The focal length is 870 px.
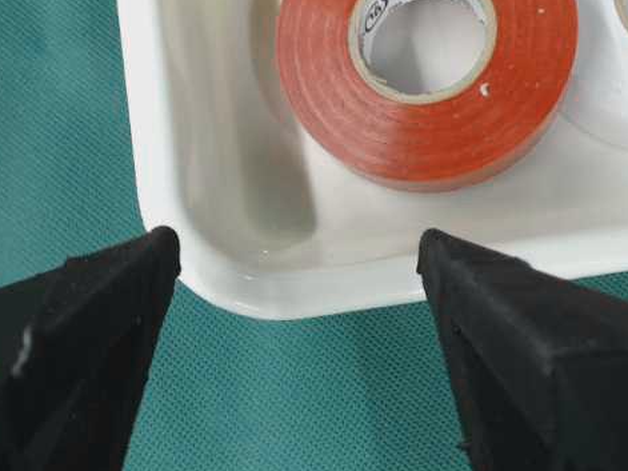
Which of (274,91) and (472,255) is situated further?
(274,91)

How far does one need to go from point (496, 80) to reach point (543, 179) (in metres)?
0.040

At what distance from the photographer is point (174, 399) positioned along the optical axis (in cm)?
22.1

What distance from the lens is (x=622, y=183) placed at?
237 millimetres

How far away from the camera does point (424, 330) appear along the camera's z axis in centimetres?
22.7

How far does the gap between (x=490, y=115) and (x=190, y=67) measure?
7.4cm

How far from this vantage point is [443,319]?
141 mm

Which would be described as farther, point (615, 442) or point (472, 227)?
point (472, 227)

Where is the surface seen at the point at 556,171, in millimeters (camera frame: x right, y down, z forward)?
(66, -17, 236)

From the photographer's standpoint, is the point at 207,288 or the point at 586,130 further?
the point at 586,130

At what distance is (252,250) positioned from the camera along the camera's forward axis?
0.723 feet

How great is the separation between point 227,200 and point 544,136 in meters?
0.089

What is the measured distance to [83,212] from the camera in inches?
9.04

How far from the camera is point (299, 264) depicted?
0.204m

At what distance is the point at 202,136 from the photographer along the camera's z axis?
0.211 meters

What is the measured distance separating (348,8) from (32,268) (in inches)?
4.15

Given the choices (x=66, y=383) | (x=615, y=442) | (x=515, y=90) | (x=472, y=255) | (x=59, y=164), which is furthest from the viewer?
(x=59, y=164)

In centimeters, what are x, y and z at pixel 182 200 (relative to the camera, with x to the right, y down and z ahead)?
(-2.9, -0.8, 18.8)

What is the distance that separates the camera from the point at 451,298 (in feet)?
0.442

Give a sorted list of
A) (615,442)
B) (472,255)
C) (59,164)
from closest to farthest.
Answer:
(615,442), (472,255), (59,164)

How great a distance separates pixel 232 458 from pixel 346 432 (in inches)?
1.15

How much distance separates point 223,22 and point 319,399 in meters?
0.106

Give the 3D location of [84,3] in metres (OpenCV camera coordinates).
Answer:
(-0.064, -0.065, 0.241)
